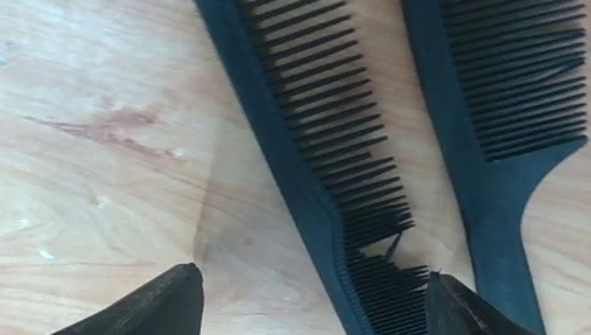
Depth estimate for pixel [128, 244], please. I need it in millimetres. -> 153 millimetres
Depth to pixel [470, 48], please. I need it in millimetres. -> 122 millimetres
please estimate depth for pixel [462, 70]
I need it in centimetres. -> 12.5 centimetres
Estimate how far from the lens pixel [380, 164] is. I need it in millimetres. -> 139 millimetres
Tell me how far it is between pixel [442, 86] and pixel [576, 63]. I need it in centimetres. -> 2.9 centimetres
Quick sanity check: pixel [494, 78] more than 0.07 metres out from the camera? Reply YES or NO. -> YES
